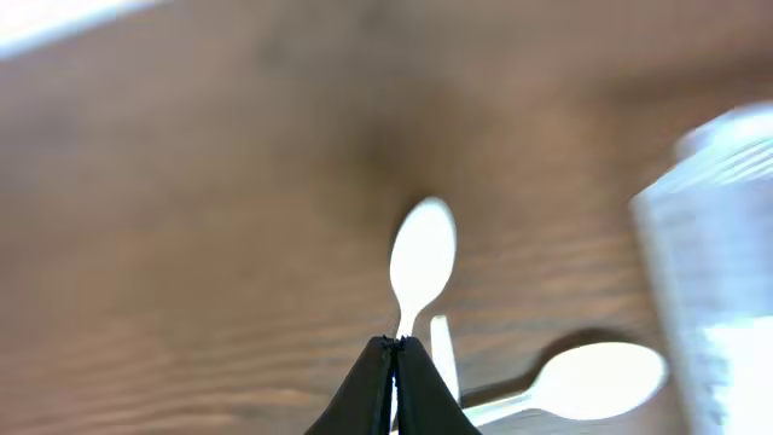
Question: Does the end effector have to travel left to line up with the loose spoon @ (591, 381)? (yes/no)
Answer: no

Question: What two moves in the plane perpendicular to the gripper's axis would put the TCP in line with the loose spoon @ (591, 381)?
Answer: The gripper should go 11.6 cm right and 10.8 cm down.

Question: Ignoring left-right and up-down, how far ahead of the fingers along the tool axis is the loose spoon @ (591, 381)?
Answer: That'd be 8.7 cm.

